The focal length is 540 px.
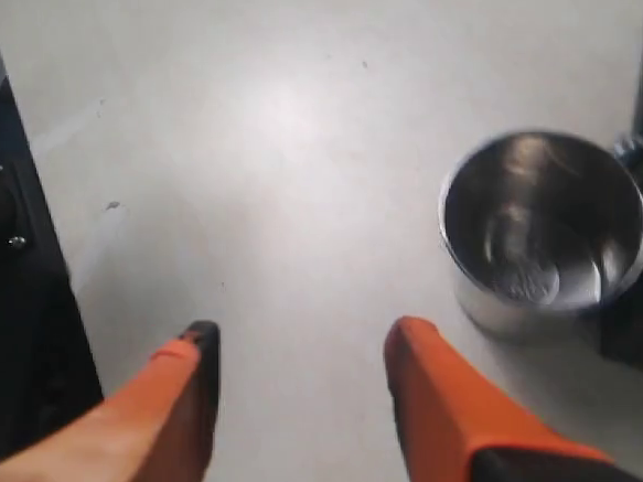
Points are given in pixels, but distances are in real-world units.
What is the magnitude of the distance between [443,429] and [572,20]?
37.0 cm

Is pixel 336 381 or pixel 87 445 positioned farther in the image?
pixel 336 381

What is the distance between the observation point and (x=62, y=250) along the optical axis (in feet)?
1.357

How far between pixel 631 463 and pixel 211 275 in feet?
0.846

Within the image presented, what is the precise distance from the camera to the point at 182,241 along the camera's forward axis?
0.386 m

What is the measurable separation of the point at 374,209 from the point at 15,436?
0.277 meters

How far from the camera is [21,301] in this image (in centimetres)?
39.9

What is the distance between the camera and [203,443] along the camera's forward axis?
0.072 m

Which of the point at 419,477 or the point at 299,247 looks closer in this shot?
the point at 419,477

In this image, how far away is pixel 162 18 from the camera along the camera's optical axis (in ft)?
1.561

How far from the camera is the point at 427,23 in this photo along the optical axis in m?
0.398

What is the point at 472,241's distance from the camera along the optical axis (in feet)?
1.014

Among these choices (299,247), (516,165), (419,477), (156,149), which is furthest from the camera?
(156,149)

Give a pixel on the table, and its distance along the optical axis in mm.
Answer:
(291, 116), 399 mm

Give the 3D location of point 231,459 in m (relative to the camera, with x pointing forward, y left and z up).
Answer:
(0.074, 0.012, -0.029)

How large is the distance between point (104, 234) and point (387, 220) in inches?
8.42

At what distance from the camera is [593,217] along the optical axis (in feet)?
0.906

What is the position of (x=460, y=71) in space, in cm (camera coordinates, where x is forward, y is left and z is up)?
(37.4, -9.6, 11.8)

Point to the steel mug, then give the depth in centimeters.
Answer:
(544,233), 30.7 centimeters
